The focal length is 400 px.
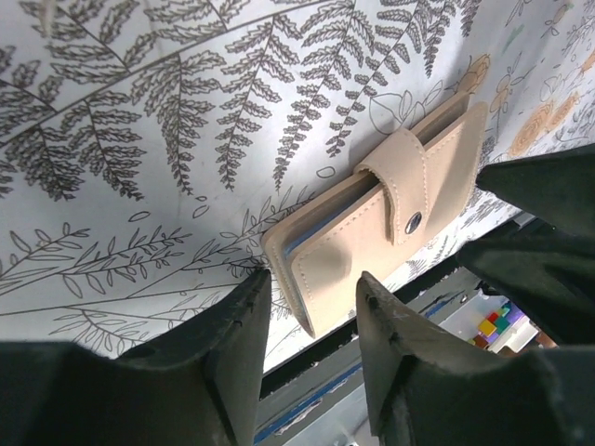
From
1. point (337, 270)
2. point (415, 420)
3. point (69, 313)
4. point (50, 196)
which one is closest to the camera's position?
point (415, 420)

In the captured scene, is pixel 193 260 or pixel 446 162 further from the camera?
pixel 446 162

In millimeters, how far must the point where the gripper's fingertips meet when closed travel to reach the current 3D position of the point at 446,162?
70

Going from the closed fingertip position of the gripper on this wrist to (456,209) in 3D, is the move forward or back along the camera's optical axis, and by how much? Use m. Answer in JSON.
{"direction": "forward", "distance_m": 0.042}

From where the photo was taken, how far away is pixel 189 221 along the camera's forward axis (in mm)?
111

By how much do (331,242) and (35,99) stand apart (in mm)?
89

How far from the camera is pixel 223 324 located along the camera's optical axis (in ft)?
0.30

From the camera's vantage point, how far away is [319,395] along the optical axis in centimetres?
30.6

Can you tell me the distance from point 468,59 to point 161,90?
0.12 meters

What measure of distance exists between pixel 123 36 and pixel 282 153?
0.175ft

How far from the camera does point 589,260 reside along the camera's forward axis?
14.1 cm

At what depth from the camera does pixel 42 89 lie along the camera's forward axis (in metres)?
0.07

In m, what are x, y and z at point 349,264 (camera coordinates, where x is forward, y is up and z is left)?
(0.149, -0.015, -0.020)

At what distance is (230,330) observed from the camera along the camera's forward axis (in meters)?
0.09

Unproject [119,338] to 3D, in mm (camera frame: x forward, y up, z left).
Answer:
(123, -35, 54)

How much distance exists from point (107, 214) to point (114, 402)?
0.192 ft

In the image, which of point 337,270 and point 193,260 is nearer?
point 193,260

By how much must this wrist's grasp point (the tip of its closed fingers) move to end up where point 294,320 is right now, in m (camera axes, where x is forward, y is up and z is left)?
(0.046, -0.027, 0.006)

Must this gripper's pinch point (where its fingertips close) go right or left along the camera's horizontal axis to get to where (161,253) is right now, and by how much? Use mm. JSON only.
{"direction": "left", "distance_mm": 42}

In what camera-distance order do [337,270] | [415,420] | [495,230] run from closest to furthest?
1. [415,420]
2. [337,270]
3. [495,230]

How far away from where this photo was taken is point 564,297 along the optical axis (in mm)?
156

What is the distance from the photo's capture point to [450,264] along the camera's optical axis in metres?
0.34

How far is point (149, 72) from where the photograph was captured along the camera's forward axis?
3.10 inches

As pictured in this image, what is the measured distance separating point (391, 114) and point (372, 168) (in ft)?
0.07

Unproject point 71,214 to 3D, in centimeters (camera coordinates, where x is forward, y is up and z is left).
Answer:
(8.7, 0.2, 4.8)

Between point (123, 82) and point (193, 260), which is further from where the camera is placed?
point (193, 260)

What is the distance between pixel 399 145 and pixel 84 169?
0.10 metres
